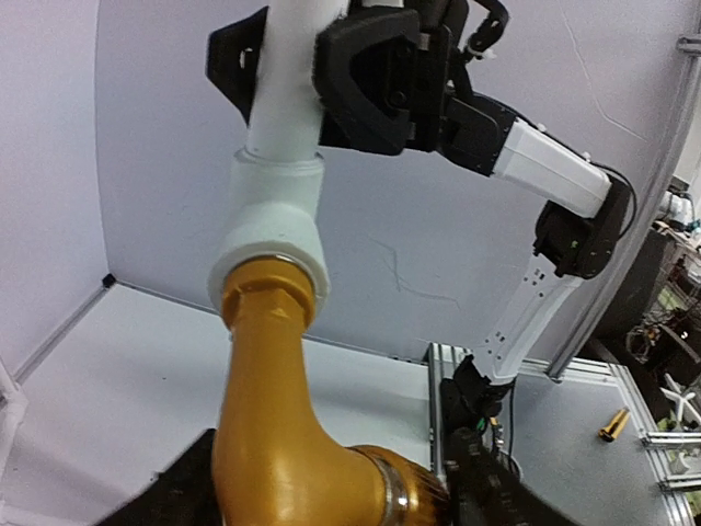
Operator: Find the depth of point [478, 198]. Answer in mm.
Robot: 585 mm
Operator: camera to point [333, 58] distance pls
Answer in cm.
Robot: 9.6 cm
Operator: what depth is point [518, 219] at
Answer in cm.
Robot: 59.1 cm
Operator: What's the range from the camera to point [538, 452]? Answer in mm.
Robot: 545 mm
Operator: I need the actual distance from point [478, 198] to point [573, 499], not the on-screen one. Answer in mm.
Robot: 551 mm
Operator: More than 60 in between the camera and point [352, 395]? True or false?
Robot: False
